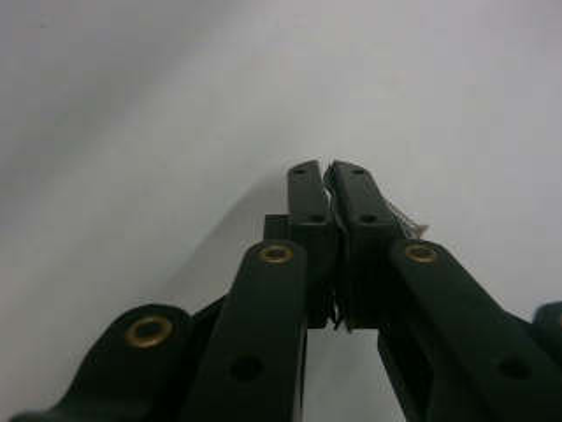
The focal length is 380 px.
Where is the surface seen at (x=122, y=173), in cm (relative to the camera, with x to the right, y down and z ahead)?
(-4.3, -1.0, 10.6)

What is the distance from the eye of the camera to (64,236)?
100 mm

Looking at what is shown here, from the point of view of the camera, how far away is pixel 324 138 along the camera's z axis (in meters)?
0.119

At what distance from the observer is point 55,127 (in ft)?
0.348

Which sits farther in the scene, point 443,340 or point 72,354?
point 72,354

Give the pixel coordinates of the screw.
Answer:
(404, 218)

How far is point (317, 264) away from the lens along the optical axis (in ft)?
0.260

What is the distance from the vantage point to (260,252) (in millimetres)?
75

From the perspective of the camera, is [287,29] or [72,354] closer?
[72,354]

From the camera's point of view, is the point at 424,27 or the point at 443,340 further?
the point at 424,27

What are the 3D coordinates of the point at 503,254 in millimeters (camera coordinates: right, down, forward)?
(72, 14, 119)

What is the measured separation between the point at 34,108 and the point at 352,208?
0.295 feet

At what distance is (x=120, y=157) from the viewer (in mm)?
107

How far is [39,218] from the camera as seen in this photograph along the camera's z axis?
100 mm

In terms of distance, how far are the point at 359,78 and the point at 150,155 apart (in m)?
0.072

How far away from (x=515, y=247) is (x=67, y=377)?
13.3 cm

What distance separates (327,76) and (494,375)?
10.2 centimetres

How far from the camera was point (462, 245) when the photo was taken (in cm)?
11.7
